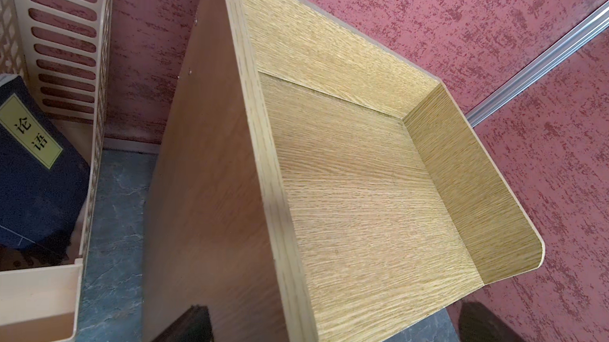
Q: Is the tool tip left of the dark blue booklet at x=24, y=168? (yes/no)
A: No
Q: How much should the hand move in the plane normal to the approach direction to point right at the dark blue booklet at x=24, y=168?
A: 346 millimetres to the left, 45 millimetres down.
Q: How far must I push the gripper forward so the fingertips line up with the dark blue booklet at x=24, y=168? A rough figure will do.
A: 198 millimetres.
